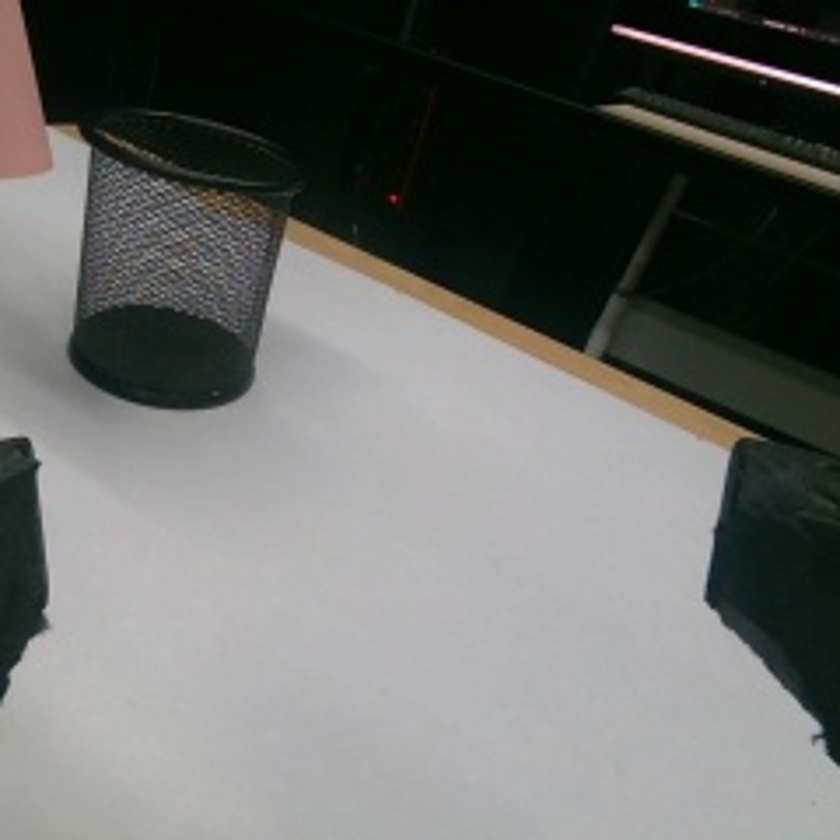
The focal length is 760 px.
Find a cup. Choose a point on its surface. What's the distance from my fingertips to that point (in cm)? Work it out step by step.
Where the fingertips would meet: pixel (373, 464), depth ≈ 11.2 cm
Cup: pixel (169, 264), depth ≈ 28.2 cm
Ahead = object depth - fingertip depth = 28.2 - 11.2 = 17.0 cm
Right of the fingertips ≈ -6.2 cm
Down from the fingertips ≈ -6.4 cm
Distance = √(ahead² + right² + down²) = √(17.0² + (-6.2)² + (-6.4)²) = 19.2 cm
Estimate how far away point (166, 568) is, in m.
0.239
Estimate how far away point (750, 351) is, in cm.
161.1
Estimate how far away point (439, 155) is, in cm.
185.4
